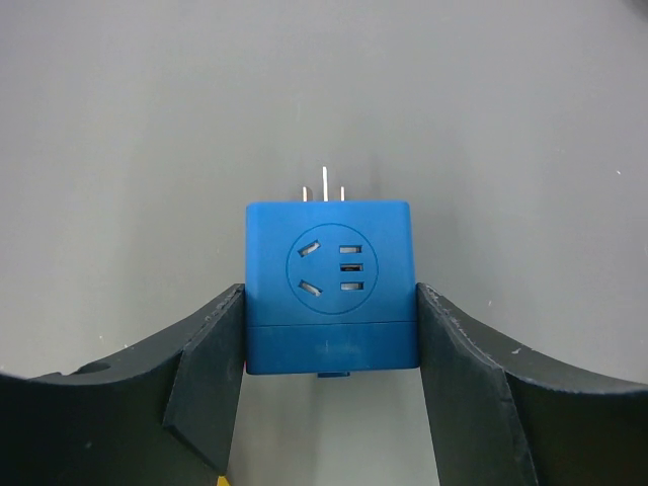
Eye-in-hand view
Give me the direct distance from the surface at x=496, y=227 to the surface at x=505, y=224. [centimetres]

0.5 centimetres

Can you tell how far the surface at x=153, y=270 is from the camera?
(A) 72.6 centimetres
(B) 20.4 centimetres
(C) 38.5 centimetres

B

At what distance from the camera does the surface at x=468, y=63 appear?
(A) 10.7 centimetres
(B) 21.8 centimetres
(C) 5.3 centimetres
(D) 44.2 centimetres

B

